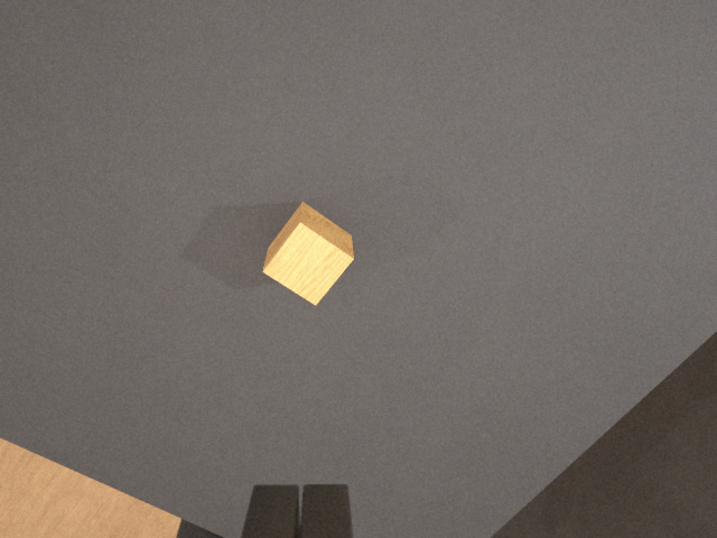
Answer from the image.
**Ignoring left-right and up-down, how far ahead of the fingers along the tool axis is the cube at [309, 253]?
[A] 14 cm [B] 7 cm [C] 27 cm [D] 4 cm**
C

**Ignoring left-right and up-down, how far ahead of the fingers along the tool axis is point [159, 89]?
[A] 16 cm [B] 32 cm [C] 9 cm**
B

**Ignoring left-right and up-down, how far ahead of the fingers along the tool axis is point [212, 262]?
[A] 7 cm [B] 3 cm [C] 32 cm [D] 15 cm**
C

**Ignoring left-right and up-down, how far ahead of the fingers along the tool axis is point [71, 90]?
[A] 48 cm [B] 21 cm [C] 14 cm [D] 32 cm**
D

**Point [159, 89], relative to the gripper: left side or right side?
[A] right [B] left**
B

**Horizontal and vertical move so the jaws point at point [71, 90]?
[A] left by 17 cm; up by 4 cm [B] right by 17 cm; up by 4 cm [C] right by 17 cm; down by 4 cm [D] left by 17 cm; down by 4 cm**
A

